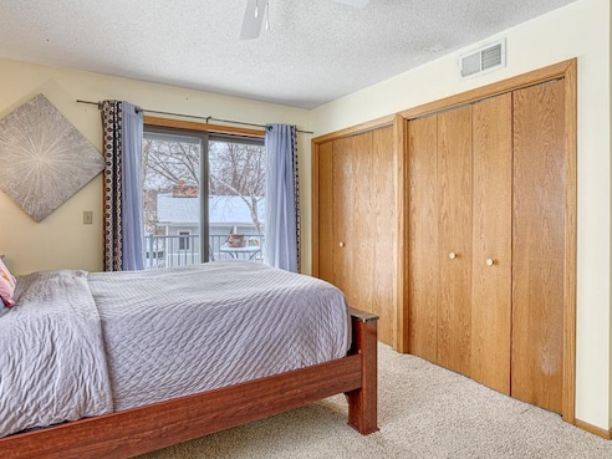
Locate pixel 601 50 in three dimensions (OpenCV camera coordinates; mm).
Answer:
(1605, -978, 2084)

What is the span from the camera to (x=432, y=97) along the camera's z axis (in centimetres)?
303

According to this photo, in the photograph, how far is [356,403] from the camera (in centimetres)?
213

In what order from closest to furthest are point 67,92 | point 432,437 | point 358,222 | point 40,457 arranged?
point 40,457 < point 432,437 < point 67,92 < point 358,222

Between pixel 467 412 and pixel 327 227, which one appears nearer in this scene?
pixel 467 412

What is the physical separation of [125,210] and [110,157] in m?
0.48

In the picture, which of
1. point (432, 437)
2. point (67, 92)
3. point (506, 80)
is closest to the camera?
point (432, 437)

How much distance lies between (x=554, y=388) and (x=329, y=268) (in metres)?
2.37

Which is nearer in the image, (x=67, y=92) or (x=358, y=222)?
(x=67, y=92)

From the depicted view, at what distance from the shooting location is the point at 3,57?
9.10 ft

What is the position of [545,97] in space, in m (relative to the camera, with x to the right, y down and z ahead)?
(1.47, -0.81, 2.34)

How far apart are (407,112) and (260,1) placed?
1.63 m

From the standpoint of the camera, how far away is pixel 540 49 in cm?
235

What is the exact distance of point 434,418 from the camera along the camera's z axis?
2257 millimetres

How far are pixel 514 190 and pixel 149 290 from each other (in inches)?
92.7

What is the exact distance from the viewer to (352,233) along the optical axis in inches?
154

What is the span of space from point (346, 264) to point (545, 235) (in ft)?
6.50

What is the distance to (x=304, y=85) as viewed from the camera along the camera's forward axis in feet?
11.6

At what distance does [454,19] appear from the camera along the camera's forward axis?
7.73 ft

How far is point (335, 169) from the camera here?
414 cm

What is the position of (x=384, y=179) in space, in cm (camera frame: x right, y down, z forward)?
(73, -47, 350)

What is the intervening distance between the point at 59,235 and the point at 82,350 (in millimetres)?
2125
